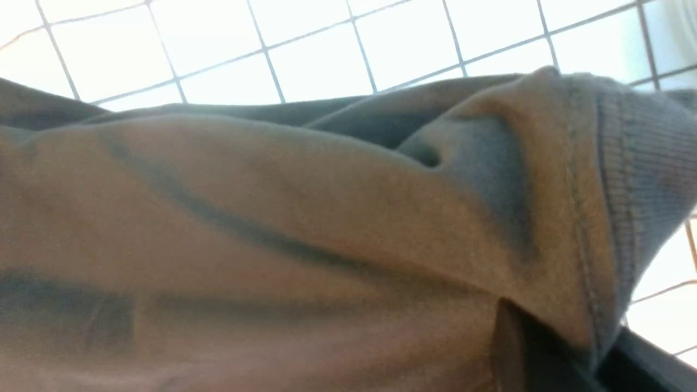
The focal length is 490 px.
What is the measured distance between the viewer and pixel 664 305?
0.936 feet

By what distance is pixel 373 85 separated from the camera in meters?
0.260

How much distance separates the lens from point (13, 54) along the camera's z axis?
0.252 m

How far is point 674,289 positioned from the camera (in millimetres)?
284

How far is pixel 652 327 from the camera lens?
287 mm

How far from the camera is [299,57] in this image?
0.259m

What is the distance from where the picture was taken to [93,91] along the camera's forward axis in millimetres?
257

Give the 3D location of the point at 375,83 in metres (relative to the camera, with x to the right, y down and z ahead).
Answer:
(0.009, -0.064, 0.260)

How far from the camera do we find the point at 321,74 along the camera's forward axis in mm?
260

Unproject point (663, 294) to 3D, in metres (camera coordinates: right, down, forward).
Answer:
(0.175, 0.051, 0.285)

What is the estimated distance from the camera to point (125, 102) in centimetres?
25.8
